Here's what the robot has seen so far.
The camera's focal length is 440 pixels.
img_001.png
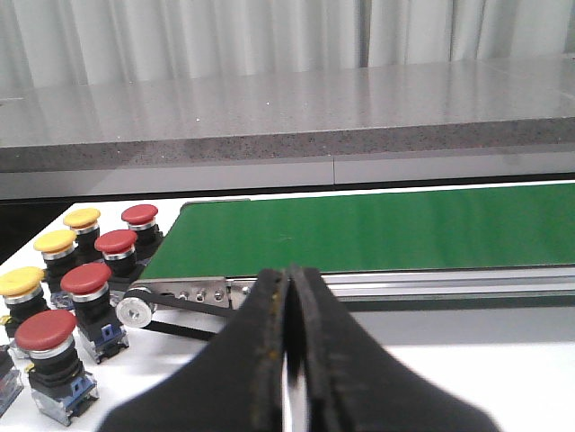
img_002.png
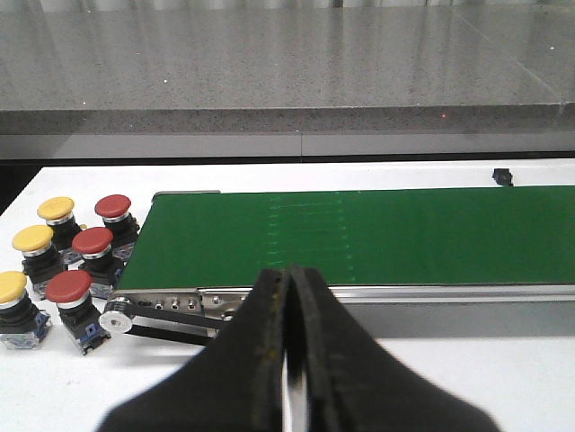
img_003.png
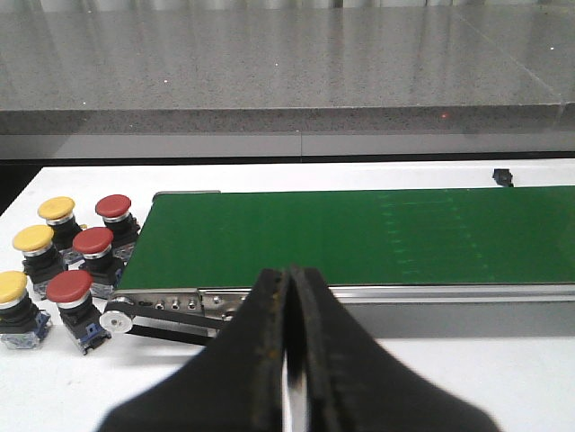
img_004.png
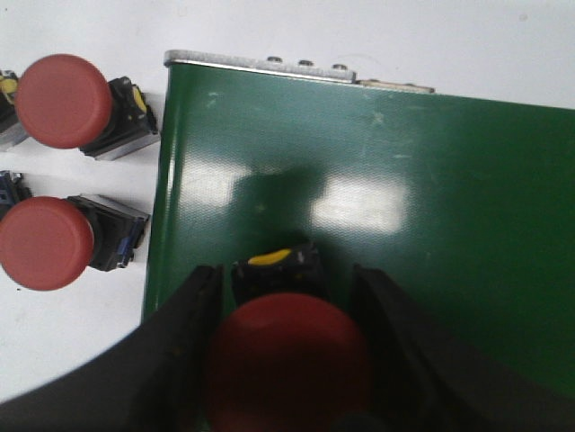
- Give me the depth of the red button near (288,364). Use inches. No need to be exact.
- Looks like 4 inches.
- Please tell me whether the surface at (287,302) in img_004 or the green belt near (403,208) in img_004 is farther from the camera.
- I'd go with the green belt near (403,208) in img_004.
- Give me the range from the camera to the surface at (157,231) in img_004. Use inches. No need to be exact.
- Roughly 7 inches from the viewpoint.
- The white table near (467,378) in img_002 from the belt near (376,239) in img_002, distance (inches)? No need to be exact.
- Straight line: 6 inches.
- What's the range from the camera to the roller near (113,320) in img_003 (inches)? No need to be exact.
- The depth is 15 inches.
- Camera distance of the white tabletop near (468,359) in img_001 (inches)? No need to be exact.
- It's about 14 inches away.
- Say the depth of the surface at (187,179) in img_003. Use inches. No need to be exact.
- Somewhere near 27 inches.
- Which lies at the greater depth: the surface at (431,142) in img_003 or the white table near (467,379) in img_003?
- The surface at (431,142) in img_003.
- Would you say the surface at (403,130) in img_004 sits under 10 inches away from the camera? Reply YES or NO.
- YES.
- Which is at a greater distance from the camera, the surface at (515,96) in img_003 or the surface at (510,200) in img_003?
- The surface at (515,96) in img_003.
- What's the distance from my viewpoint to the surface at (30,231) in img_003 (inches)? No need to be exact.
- 18 inches, roughly.
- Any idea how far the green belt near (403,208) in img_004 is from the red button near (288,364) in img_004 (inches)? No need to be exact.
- Around 4 inches, point to point.
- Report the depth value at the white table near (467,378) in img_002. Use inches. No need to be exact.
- Around 15 inches.
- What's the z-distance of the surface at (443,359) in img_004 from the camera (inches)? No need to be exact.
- Maybe 3 inches.
